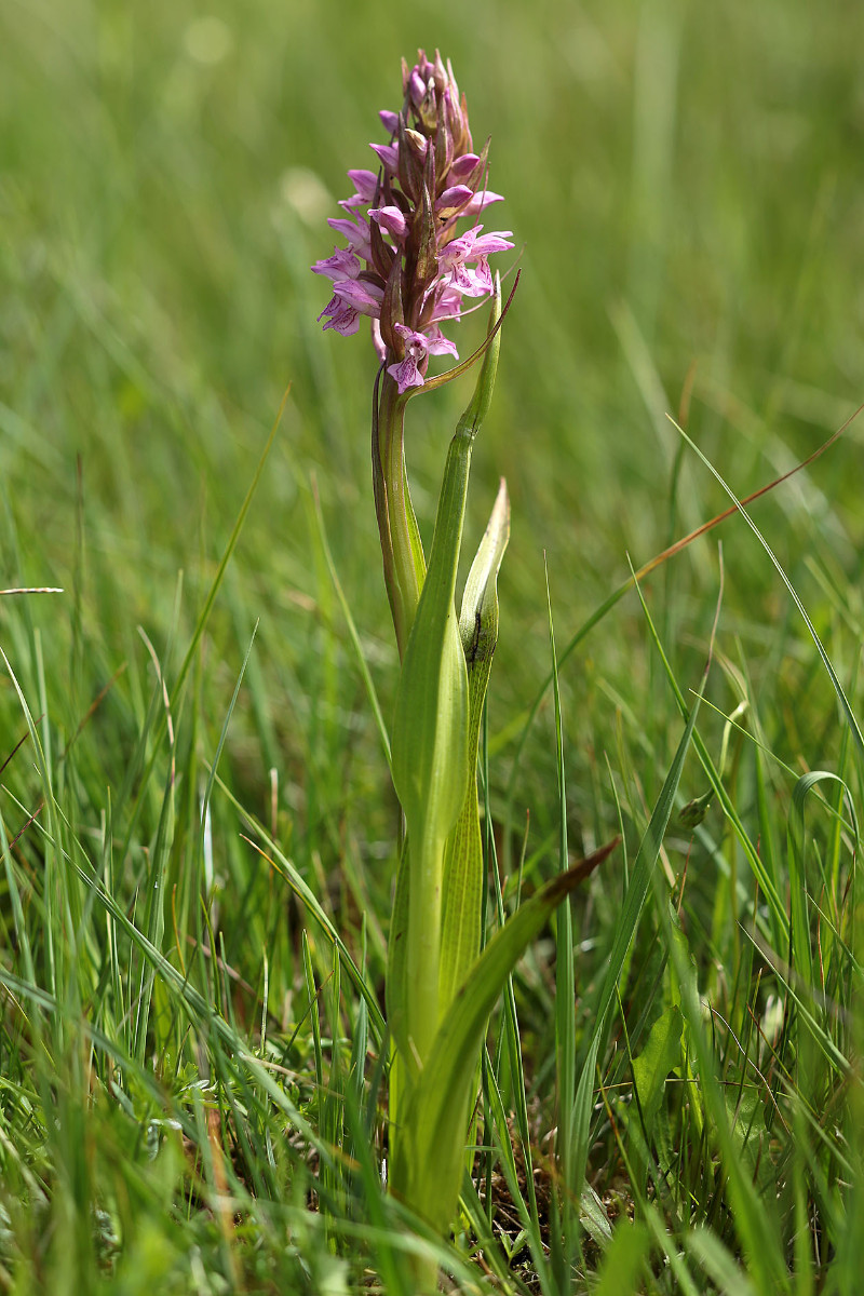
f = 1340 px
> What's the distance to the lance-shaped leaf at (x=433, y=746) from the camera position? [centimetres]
27.2 cm from the camera.
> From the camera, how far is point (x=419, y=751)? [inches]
Maybe 10.8 in.
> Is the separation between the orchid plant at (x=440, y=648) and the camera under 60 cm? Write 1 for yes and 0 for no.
1
